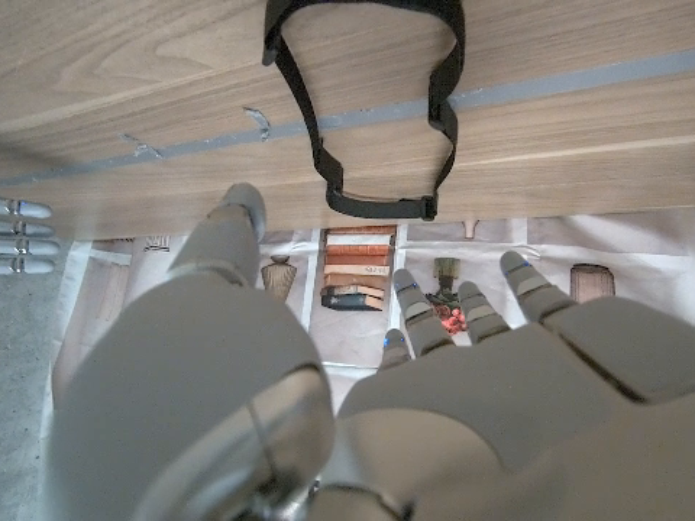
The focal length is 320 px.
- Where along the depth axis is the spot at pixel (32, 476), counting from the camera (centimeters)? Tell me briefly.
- The spot at pixel (32, 476) has a depth from the camera of 81.2 centimetres.
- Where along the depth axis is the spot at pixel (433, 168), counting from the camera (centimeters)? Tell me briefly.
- The spot at pixel (433, 168) has a depth from the camera of 35.9 centimetres.
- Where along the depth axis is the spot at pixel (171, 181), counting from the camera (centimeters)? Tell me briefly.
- The spot at pixel (171, 181) has a depth from the camera of 47.8 centimetres.
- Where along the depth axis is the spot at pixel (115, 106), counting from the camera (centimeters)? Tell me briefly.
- The spot at pixel (115, 106) has a depth from the camera of 33.0 centimetres.
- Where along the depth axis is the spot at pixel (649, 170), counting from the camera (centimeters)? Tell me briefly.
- The spot at pixel (649, 170) has a depth from the camera of 30.8 centimetres.
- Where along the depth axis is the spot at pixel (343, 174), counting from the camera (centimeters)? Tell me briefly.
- The spot at pixel (343, 174) has a depth from the camera of 39.9 centimetres.
